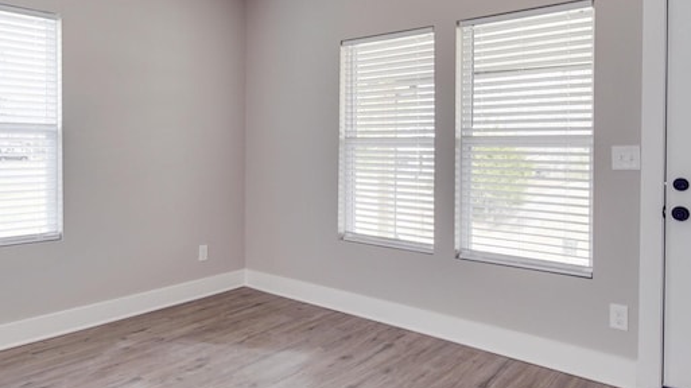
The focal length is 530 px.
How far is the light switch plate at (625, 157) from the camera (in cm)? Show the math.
Opposite edges: (610, 157), (640, 157)
True size ≈ 15.5 cm
Size in the image = 640 − 610 = 30 px
Depth = focal length × true size / size in the image = 530 × 15.5 / 30 = 273.8 cm
